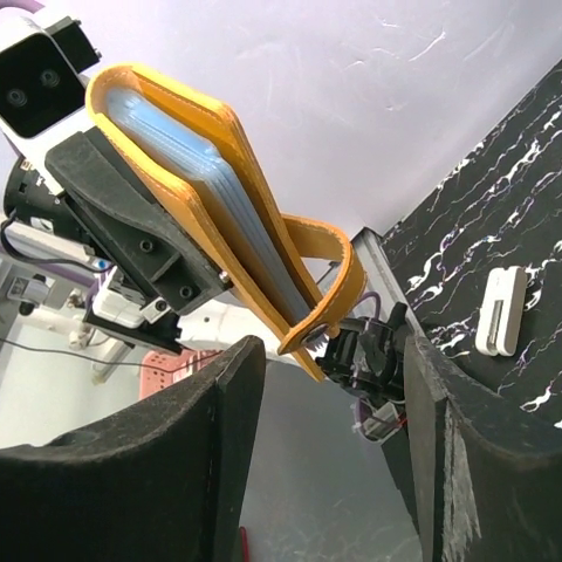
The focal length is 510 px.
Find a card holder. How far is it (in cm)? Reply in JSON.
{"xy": [190, 205], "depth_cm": 12.5}
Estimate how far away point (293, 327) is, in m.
0.169
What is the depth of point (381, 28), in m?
0.663
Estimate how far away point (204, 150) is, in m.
0.130
